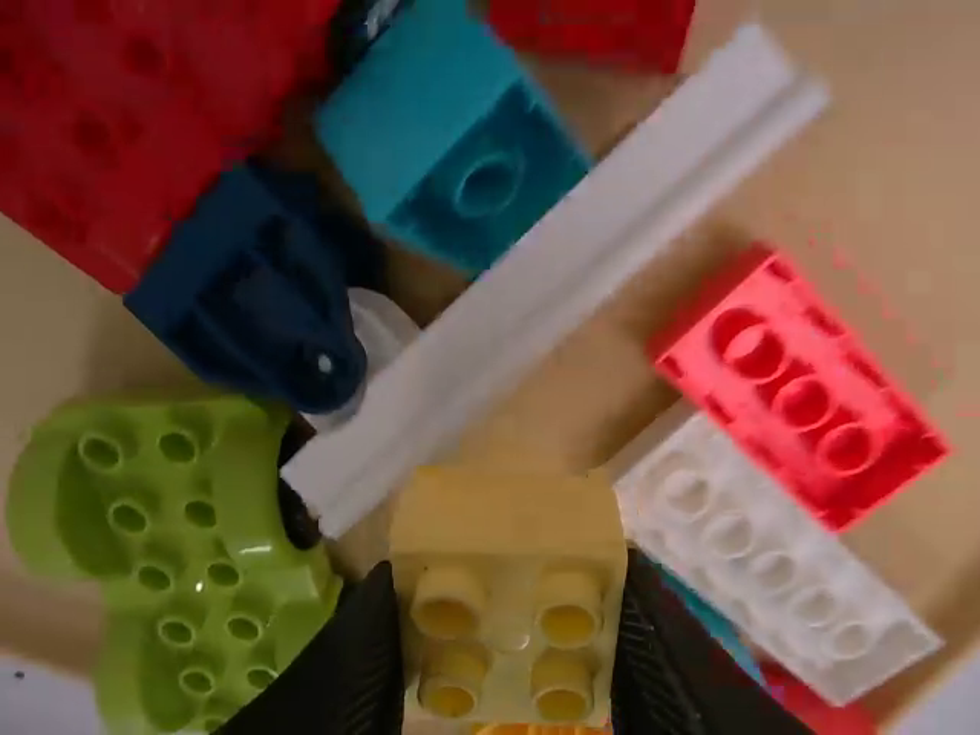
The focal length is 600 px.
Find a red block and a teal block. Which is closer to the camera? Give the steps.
Red block: at (797, 391), depth ~ 12.5 cm
Teal block: at (461, 153), depth ~ 9.4 cm
Depths: 9.4 < 12.5
Answer: teal block
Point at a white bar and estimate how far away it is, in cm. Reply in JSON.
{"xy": [567, 276], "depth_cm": 9.3}
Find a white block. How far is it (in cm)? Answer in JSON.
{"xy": [766, 553], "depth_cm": 13.7}
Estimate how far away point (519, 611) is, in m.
0.084
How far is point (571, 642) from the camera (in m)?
0.080
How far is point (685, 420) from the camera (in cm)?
12.3
